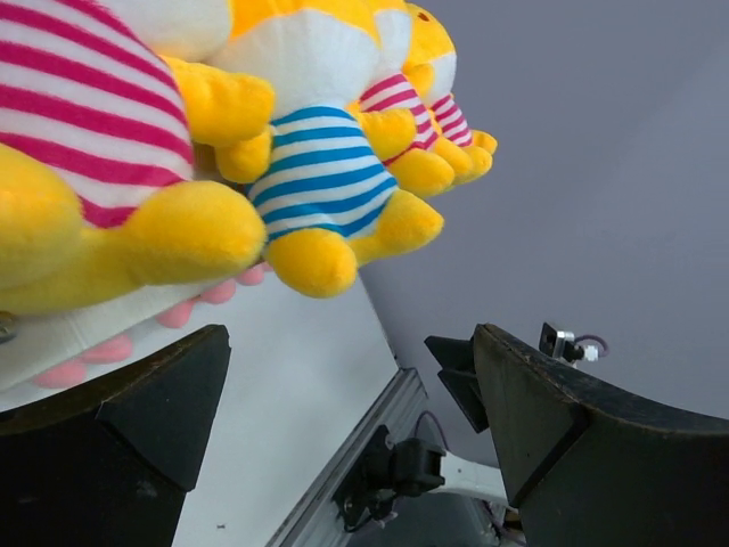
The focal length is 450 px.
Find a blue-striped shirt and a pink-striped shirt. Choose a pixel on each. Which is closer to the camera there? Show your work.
Blue-striped shirt: pixel (325, 181), depth ≈ 21.4 cm
Pink-striped shirt: pixel (92, 107), depth ≈ 11.8 cm
Comparison: 11.8 < 21.4
Answer: pink-striped shirt
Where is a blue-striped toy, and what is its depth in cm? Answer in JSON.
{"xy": [335, 213], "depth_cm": 21.9}
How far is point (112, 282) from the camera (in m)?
0.129
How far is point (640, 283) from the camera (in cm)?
76.4
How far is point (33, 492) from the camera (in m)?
0.063
